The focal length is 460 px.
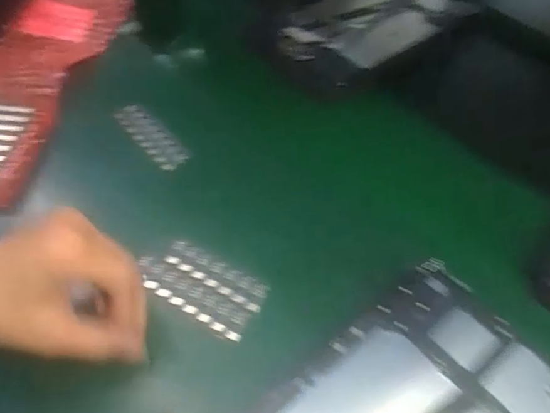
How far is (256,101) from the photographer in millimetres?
486

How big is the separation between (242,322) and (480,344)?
15.4cm

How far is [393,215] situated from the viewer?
0.54 m

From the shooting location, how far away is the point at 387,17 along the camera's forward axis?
534 millimetres

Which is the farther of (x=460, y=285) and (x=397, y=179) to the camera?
(x=397, y=179)

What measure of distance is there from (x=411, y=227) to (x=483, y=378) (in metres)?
0.29

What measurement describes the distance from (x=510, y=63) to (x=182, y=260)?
1.448 ft

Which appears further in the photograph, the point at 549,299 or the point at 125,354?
the point at 549,299

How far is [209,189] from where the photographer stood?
51.8 centimetres

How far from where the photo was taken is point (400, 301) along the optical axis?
0.30 metres

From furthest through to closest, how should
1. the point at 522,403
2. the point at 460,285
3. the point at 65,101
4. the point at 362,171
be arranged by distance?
the point at 362,171 → the point at 65,101 → the point at 460,285 → the point at 522,403

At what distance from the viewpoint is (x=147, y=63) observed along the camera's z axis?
49.1cm

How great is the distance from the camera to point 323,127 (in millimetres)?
499

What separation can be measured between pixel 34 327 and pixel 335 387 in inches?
6.81

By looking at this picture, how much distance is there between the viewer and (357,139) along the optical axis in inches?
19.97

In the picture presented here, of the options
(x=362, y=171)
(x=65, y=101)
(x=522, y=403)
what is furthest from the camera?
(x=362, y=171)

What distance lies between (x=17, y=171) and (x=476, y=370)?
0.37 m

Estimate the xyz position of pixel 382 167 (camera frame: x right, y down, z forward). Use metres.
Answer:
(0.122, -0.044, 0.525)

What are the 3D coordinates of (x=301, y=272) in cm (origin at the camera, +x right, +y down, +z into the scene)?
(3.2, 7.8, 55.5)

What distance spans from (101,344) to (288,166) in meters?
0.31

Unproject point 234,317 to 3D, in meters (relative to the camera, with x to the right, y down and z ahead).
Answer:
(-0.028, 0.077, 0.322)

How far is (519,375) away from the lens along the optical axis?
0.912 feet

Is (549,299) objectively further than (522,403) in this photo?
Yes
